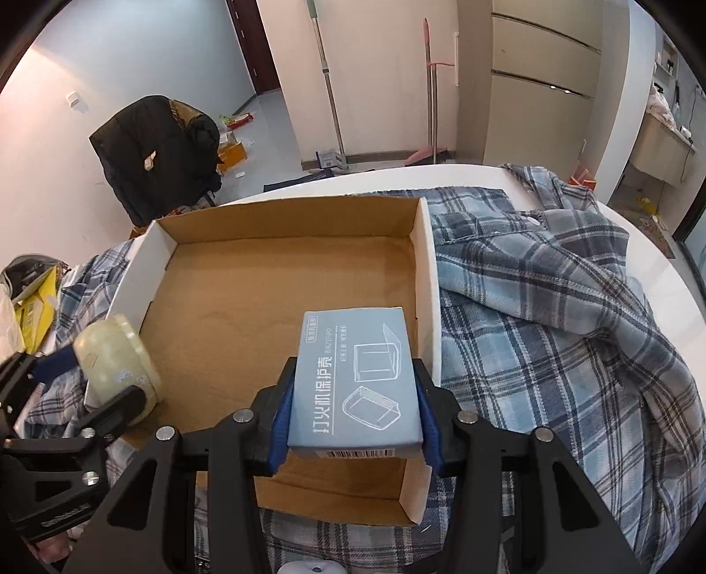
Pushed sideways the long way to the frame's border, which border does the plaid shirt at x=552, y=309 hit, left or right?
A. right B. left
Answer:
B
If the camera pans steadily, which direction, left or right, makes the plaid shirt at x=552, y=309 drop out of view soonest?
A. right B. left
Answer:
B
